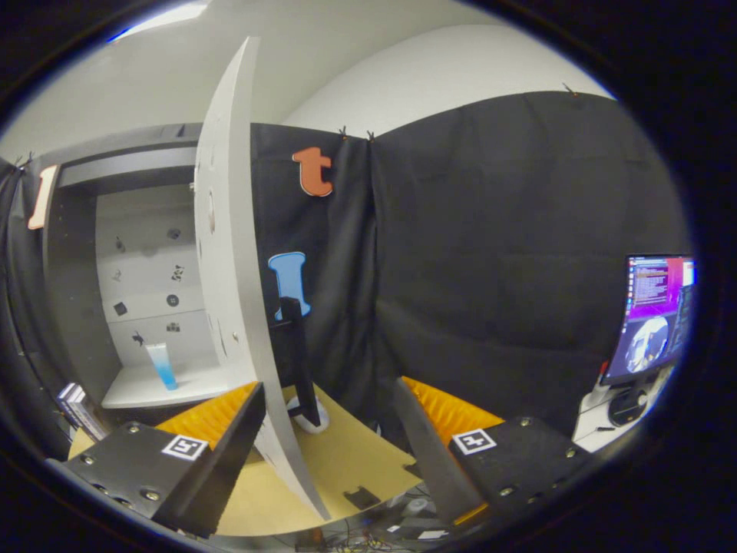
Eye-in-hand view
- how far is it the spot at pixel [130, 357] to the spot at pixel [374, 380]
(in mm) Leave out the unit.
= 1059
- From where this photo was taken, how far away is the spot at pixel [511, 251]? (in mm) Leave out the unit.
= 690
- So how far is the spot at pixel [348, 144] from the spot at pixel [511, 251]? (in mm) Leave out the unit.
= 894
